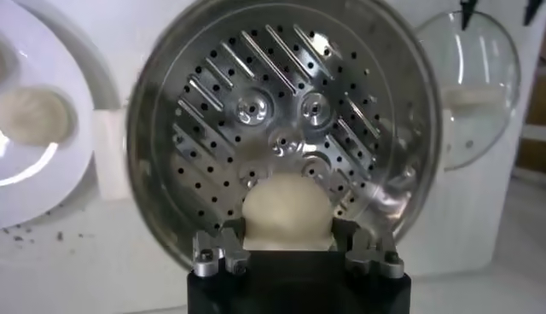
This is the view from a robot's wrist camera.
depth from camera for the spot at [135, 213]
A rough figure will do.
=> 44 centimetres.
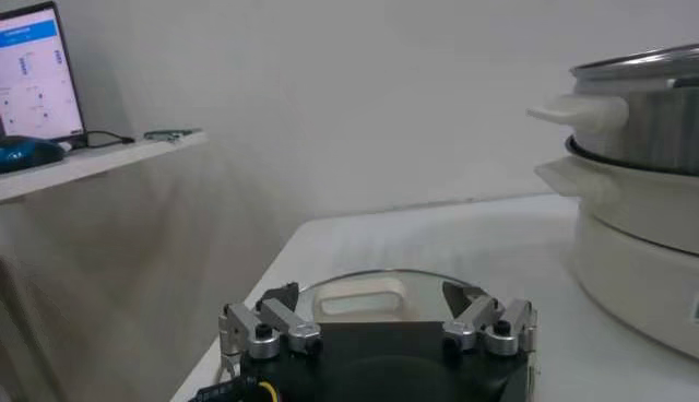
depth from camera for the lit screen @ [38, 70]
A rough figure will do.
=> 66 centimetres.
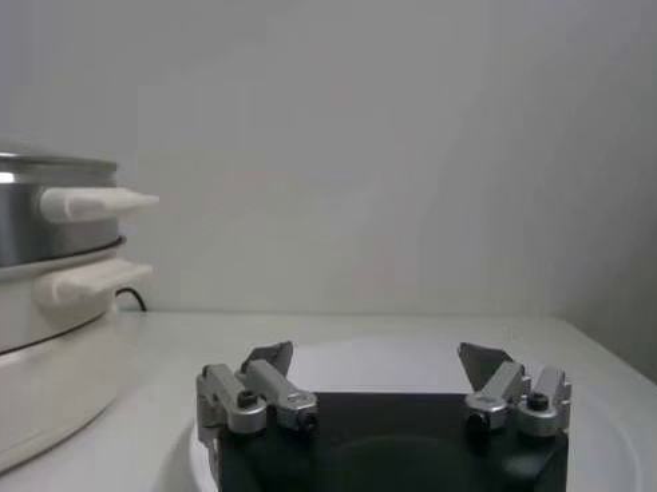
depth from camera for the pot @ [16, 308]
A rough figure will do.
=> 31 centimetres.
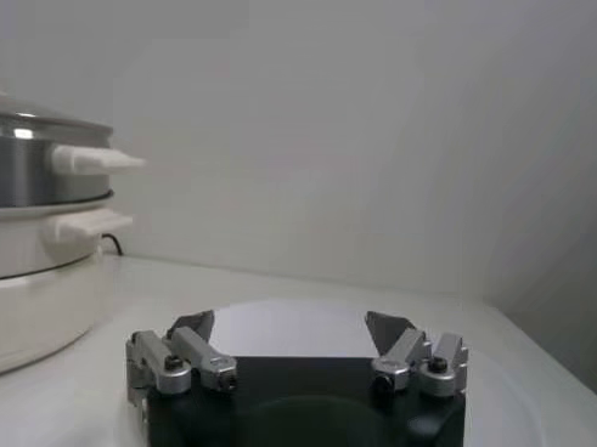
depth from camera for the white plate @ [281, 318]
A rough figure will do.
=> 47 centimetres.
